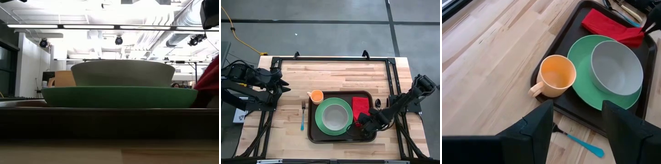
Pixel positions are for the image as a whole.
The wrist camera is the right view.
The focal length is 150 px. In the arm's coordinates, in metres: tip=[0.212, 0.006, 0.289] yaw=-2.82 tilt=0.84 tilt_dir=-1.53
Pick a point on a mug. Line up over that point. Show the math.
Mug: at (555, 76)
Spot straight below the gripper: (534, 140)
Gap right in the picture ≈ 0.039 m
Gap up in the picture ≈ 0.167 m
Picture right, in the arm's axes = (cos(yaw), sin(yaw)) = (cos(-2.82), sin(-2.82)) = (-0.949, -0.316)
Picture up, in the arm's axes = (-sin(yaw), cos(yaw)) = (0.316, -0.949)
Move = gap right × picture right + gap up × picture up = 0.039 × (-0.949, -0.316) + 0.167 × (0.316, -0.949) = (0.016, -0.171) m
Goal = tip + move = (0.212, 0.006) + (0.016, -0.171) = (0.228, -0.165) m
Length of the move = √(0.016² + (-0.171)²) = 0.172 m
Lined up to begin with (within 0.02 m)? 0.172 ≥ 0.02, so no
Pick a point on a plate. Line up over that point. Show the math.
Plate: at (584, 87)
Spot straight below the gripper: (534, 140)
Gap right in the picture ≈ 0.131 m
Gap up in the picture ≈ 0.148 m
Picture right, in the arm's axes = (cos(yaw), sin(yaw)) = (cos(-2.82), sin(-2.82)) = (-0.949, -0.316)
Picture up, in the arm's axes = (-sin(yaw), cos(yaw)) = (0.316, -0.949)
Move = gap right × picture right + gap up × picture up = 0.131 × (-0.949, -0.316) + 0.148 × (0.316, -0.949) = (-0.078, -0.182) m
Goal = tip + move = (0.212, 0.006) + (-0.078, -0.182) = (0.134, -0.176) m
Length of the move = √((-0.078)² + (-0.182)²) = 0.198 m
Lined up to begin with (within 0.02 m)? 0.198 ≥ 0.02, so no
